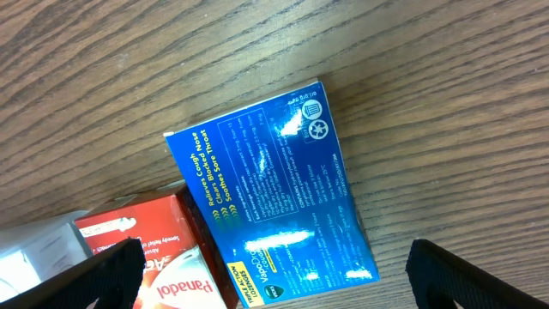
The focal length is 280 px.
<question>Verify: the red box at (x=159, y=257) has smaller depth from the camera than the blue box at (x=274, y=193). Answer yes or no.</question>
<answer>No.</answer>
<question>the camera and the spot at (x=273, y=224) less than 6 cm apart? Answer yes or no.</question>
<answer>No.</answer>
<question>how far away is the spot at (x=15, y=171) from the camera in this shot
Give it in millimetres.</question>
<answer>193 mm.</answer>
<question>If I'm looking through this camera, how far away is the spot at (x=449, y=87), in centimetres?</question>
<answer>14.1 cm.</answer>
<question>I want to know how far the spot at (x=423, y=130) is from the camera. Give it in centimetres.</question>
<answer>14.9 cm.</answer>
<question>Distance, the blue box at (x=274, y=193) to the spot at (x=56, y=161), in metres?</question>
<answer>0.156 m.</answer>
